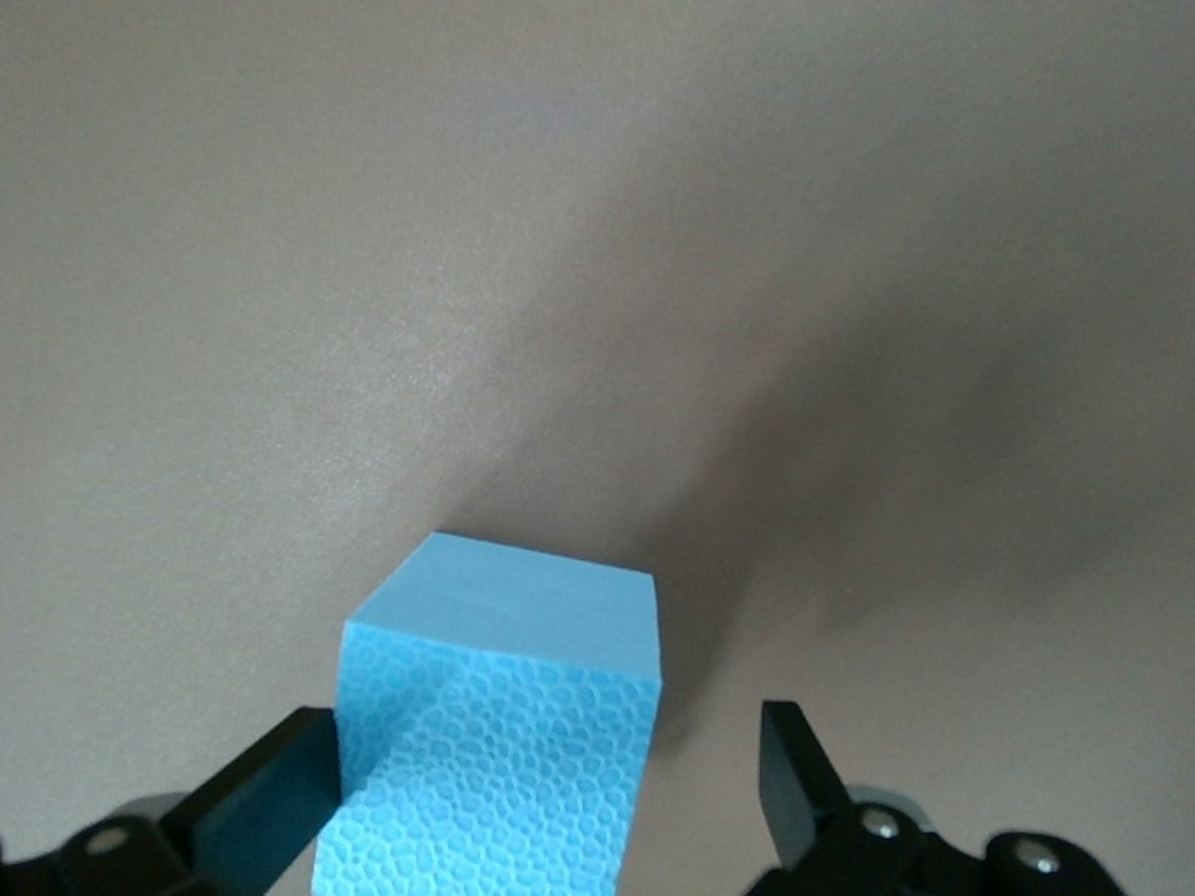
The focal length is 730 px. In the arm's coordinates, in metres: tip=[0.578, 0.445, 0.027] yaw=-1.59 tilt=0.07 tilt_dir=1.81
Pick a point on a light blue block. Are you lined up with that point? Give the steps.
Light blue block: at (499, 689)
Going straight down, the gripper lands at: (554, 713)
Gap right in the image ≈ -0.006 m
Gap up in the image ≈ 0.020 m
Image right, in the arm's axes = (cos(yaw), sin(yaw)) = (cos(-1.59), sin(-1.59)) = (-0.019, -1.000)
Image up, in the arm's axes = (-sin(yaw), cos(yaw)) = (1.000, -0.019)
Move = gap right × image right + gap up × image up = -0.006 × (-0.019, -1.000) + 0.020 × (1.000, -0.019) = (0.020, 0.006) m
Target = tip + move = (0.578, 0.445) + (0.020, 0.006) = (0.598, 0.451) m
Length of the move = √(0.020² + 0.006²) = 0.021 m
Lined up (within 0.02 m)? 0.021 ≥ 0.02, so no
